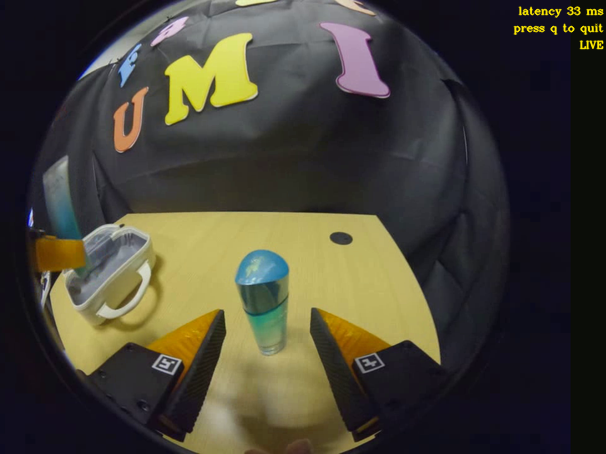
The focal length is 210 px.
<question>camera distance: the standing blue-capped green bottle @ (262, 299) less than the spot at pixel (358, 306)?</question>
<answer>Yes</answer>
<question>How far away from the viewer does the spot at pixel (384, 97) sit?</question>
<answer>About 38.5 cm</answer>
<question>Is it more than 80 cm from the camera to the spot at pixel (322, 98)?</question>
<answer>No</answer>
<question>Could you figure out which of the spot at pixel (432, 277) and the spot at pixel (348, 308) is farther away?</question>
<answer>The spot at pixel (432, 277)</answer>
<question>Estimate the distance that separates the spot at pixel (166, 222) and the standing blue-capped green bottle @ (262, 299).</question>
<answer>About 59.4 cm</answer>
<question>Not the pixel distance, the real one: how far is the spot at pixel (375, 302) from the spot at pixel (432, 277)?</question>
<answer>About 62.9 cm</answer>
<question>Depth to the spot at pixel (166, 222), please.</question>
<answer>About 54.0 cm</answer>
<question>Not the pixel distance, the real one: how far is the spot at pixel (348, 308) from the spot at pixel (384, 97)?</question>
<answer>About 55.4 cm</answer>
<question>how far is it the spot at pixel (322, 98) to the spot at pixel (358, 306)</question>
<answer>About 51.5 cm</answer>
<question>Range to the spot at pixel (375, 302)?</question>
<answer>About 27.6 cm</answer>
